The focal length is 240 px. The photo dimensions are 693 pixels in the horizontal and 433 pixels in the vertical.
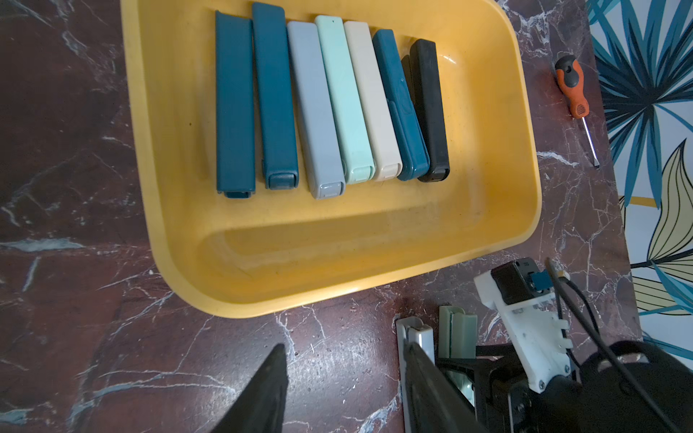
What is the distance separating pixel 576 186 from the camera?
42.7cm

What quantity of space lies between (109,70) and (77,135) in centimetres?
5.3

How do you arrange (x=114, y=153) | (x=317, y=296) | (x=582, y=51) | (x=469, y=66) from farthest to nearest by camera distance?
(x=582, y=51) > (x=469, y=66) > (x=114, y=153) > (x=317, y=296)

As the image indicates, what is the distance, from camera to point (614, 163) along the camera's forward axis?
0.53m

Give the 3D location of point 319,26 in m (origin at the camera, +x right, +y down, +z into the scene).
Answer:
(-0.023, -0.158, 0.216)

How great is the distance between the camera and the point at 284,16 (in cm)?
22.6

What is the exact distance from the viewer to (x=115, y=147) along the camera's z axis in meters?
0.18

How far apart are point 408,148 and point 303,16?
15.5 centimetres

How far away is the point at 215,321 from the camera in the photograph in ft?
0.66

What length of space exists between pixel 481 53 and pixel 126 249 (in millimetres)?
406

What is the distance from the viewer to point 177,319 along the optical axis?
191 mm

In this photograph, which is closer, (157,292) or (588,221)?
(157,292)

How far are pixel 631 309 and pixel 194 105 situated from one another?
0.77 metres

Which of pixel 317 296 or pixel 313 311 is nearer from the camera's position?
pixel 317 296

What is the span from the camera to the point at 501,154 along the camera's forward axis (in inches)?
11.62

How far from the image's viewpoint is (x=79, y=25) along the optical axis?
0.596 feet

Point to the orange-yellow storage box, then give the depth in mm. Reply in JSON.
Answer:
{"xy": [263, 303], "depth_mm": 149}

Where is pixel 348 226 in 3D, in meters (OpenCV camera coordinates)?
(0.003, 0.010, 0.250)
